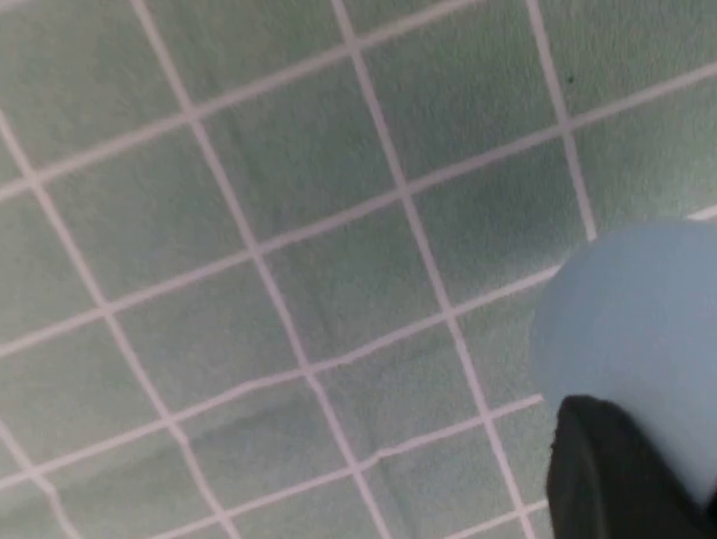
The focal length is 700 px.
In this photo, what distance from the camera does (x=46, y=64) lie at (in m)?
0.204

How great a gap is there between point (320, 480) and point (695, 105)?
171 millimetres

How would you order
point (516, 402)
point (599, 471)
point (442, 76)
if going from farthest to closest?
point (516, 402)
point (442, 76)
point (599, 471)

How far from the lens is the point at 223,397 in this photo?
23.8 centimetres

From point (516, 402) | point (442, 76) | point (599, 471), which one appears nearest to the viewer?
point (599, 471)

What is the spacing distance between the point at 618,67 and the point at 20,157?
179 mm

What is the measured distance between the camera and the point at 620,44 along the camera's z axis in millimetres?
207

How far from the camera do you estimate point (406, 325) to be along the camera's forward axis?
23.4 cm

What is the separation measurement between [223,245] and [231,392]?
52 millimetres

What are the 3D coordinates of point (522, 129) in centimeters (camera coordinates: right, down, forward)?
(5.0, -4.2, 21.5)

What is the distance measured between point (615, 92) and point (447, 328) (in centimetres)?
8.9

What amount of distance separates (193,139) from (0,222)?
65 mm

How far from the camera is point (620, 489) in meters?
0.083

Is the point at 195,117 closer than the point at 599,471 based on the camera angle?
No

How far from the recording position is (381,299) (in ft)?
0.757

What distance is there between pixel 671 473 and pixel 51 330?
0.196 metres

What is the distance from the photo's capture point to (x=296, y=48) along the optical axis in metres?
0.204

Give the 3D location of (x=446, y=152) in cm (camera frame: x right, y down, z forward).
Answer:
(2.7, -3.6, 21.6)

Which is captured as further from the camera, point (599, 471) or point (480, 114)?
point (480, 114)

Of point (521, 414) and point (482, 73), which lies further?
point (521, 414)

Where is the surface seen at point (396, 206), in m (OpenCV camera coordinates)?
(0.012, -0.020, 0.221)

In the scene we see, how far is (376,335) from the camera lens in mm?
234

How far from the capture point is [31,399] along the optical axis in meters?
0.237
